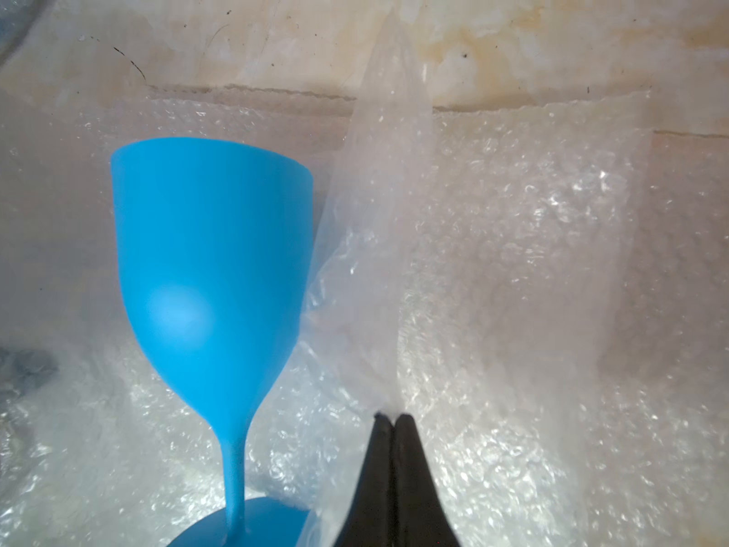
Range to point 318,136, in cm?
21.1cm
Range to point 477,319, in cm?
16.3cm
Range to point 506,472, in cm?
15.8cm
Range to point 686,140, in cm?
14.1cm
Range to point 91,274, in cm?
27.9cm
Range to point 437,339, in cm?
17.0cm
